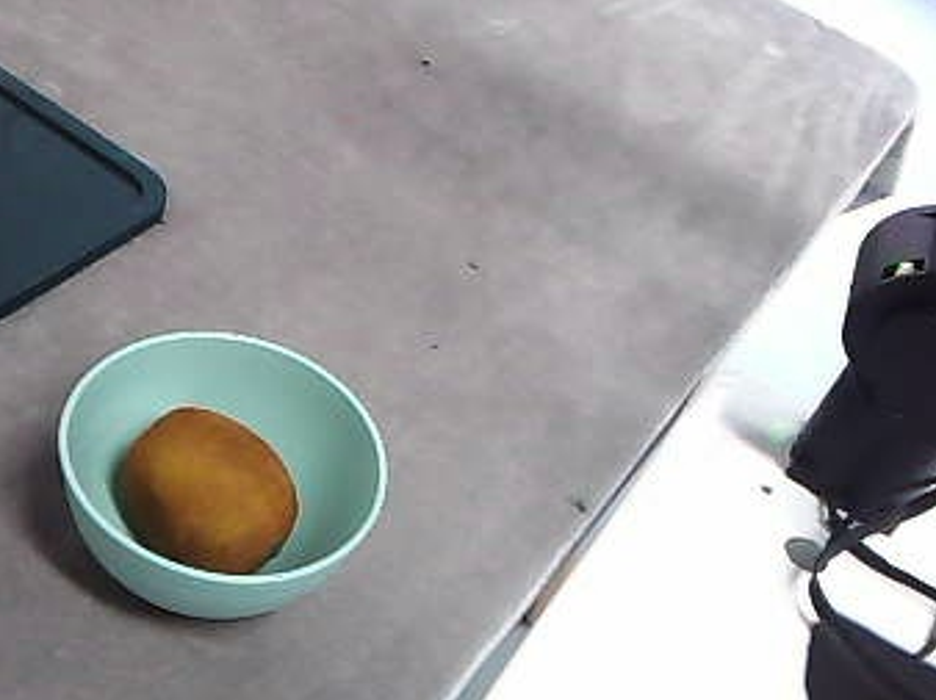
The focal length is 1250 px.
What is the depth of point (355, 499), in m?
0.47
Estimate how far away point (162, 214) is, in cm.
63.1
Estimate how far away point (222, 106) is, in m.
0.72
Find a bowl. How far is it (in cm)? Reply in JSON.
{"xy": [275, 391], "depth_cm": 50.6}
